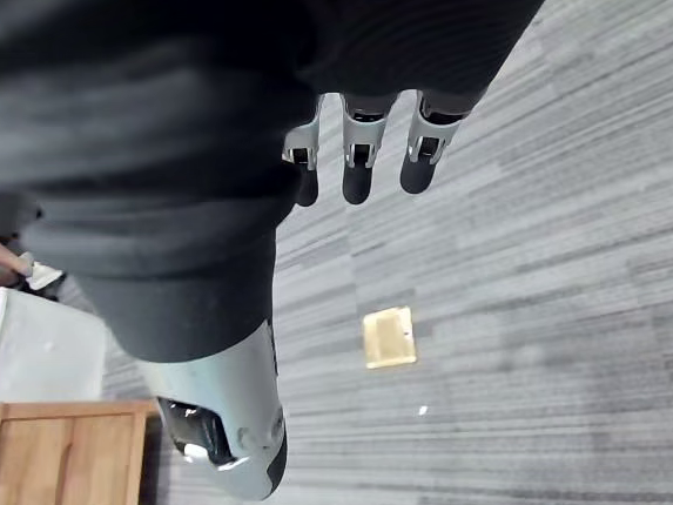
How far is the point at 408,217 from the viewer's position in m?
0.82

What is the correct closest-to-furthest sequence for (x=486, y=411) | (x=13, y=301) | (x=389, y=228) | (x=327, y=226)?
(x=486, y=411), (x=389, y=228), (x=327, y=226), (x=13, y=301)

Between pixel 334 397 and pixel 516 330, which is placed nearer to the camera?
pixel 516 330

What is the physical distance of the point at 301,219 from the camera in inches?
42.19

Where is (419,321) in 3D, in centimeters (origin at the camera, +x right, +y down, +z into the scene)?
(17.1, 14.2, 73.6)

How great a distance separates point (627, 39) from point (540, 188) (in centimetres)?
28.0

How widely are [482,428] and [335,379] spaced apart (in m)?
0.34

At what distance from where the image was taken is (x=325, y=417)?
2.708ft

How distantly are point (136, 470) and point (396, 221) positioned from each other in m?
1.02

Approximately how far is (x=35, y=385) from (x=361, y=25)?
1755mm

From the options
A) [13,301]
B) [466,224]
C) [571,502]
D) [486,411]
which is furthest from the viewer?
[13,301]

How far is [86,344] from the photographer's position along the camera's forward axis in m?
1.45

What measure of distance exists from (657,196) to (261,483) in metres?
0.69

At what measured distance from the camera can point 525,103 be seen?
0.72 metres

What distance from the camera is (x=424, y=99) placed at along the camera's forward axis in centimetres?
11.4

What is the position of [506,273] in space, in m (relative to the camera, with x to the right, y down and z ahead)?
(0.306, 0.038, 0.652)

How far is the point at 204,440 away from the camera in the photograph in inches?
2.64

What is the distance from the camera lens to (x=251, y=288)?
0.197 feet

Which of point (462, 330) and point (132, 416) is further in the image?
point (132, 416)

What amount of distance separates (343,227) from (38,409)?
35.76 inches

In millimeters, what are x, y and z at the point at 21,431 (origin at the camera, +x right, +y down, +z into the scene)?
(-772, 439, 828)

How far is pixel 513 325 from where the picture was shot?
621mm
